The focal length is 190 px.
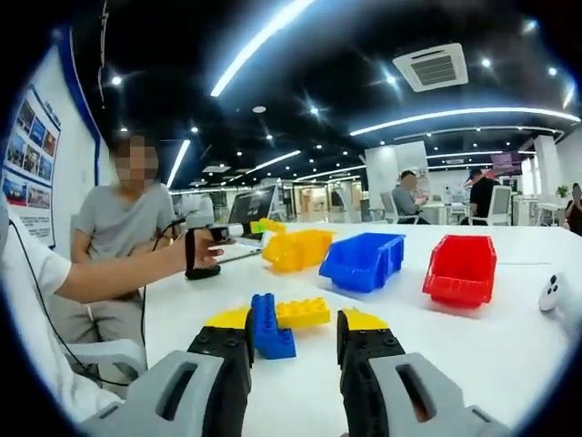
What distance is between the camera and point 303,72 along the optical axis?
202.8cm

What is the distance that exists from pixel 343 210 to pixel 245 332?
489.9 cm

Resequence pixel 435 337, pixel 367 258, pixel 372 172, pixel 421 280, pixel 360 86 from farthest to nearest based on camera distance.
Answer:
pixel 372 172, pixel 360 86, pixel 367 258, pixel 421 280, pixel 435 337

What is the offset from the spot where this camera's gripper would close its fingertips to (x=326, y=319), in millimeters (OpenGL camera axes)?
(25, -61, -74)

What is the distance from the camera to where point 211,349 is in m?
0.061

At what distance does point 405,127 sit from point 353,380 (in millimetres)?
4819

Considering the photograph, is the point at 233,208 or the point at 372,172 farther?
the point at 372,172

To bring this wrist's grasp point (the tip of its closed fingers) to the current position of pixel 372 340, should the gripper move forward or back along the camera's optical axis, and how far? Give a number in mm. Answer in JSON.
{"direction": "back", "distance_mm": 60}

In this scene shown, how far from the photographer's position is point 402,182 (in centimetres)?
226.8

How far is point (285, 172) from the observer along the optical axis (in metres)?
5.169

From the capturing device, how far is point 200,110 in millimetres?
2572

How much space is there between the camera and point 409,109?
8.808 feet

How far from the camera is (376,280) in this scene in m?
0.304

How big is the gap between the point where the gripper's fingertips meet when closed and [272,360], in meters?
0.113

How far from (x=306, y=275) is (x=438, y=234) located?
0.596 metres

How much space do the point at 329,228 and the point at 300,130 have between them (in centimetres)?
333.8

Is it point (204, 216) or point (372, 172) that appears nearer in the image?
point (204, 216)

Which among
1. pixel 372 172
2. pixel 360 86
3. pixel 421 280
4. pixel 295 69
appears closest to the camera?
pixel 421 280

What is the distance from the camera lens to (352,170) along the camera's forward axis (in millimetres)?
5042

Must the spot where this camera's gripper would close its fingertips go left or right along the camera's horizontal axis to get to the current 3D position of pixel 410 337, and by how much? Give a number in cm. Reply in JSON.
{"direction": "right", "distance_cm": 12.5}

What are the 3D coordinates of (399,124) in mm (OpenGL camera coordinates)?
(2298, 2106, -3387)

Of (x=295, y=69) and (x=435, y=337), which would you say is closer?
(x=435, y=337)

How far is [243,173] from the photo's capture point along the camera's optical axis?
5177 mm

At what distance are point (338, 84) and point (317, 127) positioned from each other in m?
1.465

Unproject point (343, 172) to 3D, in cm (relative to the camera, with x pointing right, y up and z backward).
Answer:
(131.9, 130.2, -505.2)

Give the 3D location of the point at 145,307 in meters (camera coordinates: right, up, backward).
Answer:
(-0.293, -0.171, -0.258)

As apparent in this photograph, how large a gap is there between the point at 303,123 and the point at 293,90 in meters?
1.095
